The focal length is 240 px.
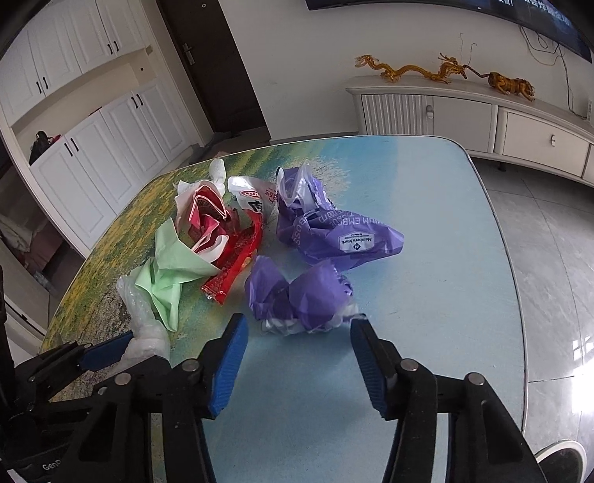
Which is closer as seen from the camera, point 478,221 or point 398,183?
point 478,221

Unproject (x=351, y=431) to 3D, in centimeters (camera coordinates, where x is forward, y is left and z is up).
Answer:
(8.6, -2.6, -9.0)

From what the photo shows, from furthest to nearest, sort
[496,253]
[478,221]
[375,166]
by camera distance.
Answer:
[375,166] > [478,221] > [496,253]

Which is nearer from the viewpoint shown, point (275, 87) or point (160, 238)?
point (160, 238)

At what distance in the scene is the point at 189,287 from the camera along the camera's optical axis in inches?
7.24

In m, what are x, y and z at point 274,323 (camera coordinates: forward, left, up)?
(0.122, 0.012, -0.043)

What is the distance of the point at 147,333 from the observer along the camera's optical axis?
130 mm

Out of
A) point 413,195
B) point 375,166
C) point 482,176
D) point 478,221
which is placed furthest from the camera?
point 482,176

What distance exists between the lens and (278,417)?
0.326ft

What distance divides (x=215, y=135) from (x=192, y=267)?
2404mm

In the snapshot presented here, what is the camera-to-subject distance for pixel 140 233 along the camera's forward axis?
289 millimetres

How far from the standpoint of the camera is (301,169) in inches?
5.99

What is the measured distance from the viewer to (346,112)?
3.755 ft

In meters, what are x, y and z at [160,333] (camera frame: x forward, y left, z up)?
(0.135, 0.093, -0.061)

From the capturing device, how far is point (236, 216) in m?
0.189

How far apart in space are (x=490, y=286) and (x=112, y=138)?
216.5 cm

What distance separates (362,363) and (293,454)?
6.1 cm

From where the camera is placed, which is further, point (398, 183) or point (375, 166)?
point (375, 166)

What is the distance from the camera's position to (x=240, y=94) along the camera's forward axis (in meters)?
1.809

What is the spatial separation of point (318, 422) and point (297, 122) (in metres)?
1.441

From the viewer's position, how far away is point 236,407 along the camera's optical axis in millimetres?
108

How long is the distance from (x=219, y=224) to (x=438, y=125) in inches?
38.23

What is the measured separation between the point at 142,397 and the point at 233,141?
2203 millimetres
